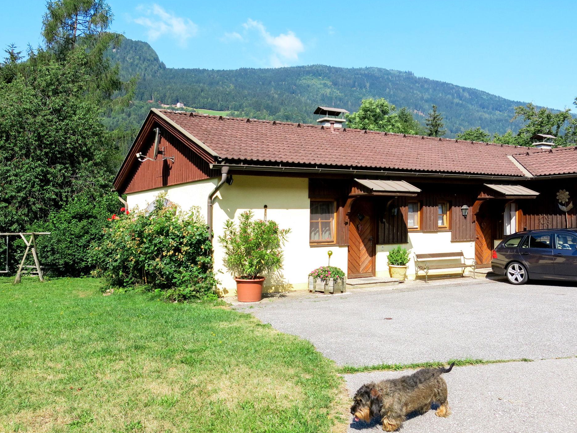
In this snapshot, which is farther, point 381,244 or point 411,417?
point 381,244

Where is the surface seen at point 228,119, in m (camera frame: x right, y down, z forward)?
(-1.85, -2.99, 14.67)

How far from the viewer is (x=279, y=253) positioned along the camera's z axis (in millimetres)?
11764

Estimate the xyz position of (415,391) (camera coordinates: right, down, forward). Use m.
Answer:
(1.21, 1.66, 4.51)

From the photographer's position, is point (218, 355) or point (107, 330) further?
point (107, 330)

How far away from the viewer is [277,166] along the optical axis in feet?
38.6

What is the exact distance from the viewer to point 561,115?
42.0 m

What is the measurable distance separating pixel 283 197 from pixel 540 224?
30.9ft

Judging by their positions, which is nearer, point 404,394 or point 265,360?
point 404,394

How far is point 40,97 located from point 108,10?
1189 centimetres

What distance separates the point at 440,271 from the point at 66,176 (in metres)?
14.7

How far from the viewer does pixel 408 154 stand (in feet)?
51.3

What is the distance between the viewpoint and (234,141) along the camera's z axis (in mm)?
12537

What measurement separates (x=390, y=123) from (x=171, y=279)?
39285 millimetres

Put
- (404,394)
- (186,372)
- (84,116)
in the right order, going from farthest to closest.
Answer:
1. (84,116)
2. (186,372)
3. (404,394)

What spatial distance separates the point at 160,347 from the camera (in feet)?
22.5

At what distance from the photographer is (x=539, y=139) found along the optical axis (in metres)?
21.6

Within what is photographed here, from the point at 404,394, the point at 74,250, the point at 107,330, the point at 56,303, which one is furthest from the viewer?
the point at 74,250

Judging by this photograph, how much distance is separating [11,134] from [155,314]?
12.9 metres

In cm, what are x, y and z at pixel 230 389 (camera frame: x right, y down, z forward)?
(-63, 189, 521)

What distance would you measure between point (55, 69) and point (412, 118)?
61.5 meters

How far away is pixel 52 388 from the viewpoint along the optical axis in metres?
5.24

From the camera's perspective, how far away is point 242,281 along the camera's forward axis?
1097cm
